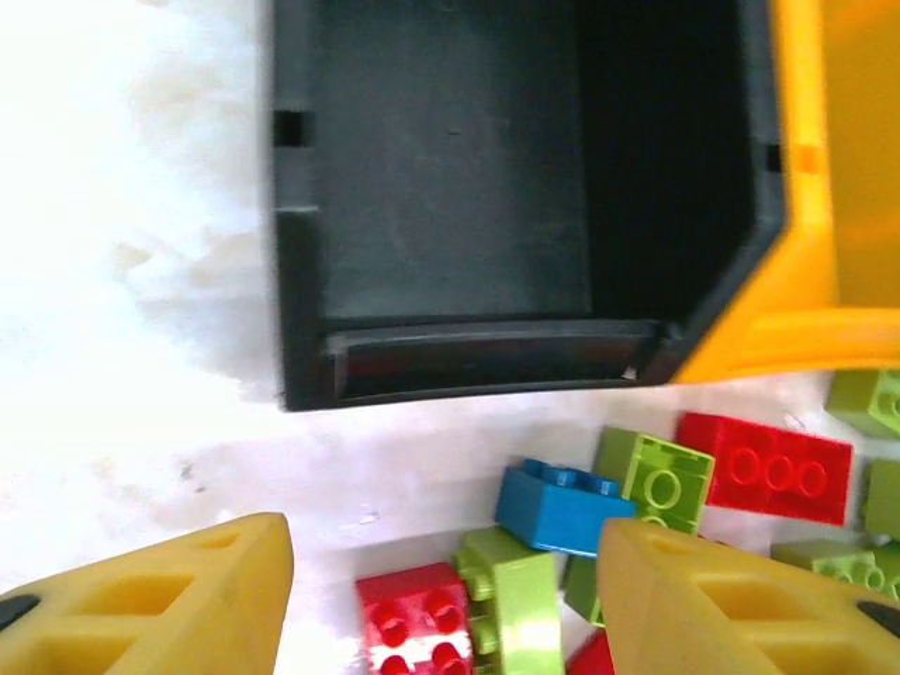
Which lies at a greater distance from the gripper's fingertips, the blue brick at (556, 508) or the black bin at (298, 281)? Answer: the blue brick
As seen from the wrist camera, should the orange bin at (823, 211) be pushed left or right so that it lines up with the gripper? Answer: left
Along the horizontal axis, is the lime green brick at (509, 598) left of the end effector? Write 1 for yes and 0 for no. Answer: 0
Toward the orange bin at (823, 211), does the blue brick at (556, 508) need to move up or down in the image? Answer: up
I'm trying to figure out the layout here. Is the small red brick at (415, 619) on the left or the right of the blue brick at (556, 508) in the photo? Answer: left
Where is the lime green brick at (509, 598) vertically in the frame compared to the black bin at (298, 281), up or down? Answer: down
